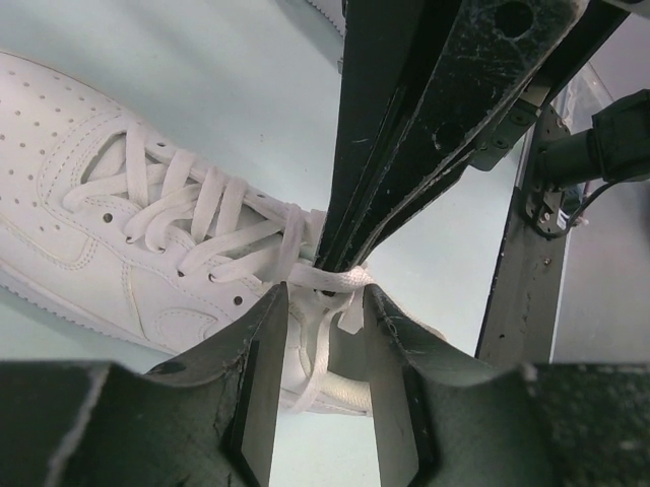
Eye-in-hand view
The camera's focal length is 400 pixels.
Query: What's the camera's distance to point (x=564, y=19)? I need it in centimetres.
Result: About 7.5 cm from the camera.
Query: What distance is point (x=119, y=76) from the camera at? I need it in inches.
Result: Roughly 9.6 in from the viewpoint.
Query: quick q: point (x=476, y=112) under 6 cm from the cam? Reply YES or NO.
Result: NO
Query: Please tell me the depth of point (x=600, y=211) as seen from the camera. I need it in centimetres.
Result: 61.4 cm from the camera.
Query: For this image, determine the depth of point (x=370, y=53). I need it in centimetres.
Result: I'd estimate 10.0 cm.
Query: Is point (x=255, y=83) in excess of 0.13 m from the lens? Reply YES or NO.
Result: YES
